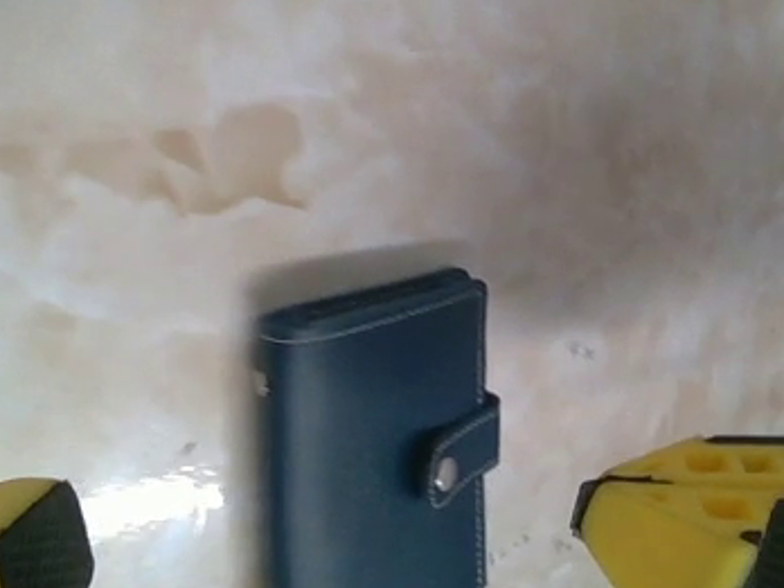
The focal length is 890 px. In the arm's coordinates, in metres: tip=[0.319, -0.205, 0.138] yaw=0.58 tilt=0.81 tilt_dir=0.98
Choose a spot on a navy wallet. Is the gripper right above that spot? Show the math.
Navy wallet: pixel (379, 411)
Going straight down, the gripper lands at: (2, 293)
Error right in the image ~ 0.089 m
Error up in the image ~ -0.045 m
Image right, in the arm's axes = (cos(yaw), sin(yaw)) = (cos(0.58), sin(0.58)) = (0.836, 0.548)
Image up, in the arm's axes = (-sin(yaw), cos(yaw)) = (-0.548, 0.836)
Move = error right * image right + error up * image up = 0.089 * (0.836, 0.548) + (-0.045) * (-0.548, 0.836) = (0.099, 0.011) m
Goal = tip + move = (0.319, -0.205) + (0.099, 0.011) = (0.418, -0.194) m
Length of the move = sqrt(0.099**2 + 0.011**2) = 0.100 m
Lined up (within 0.02 m)? 0.100 >= 0.02, so no
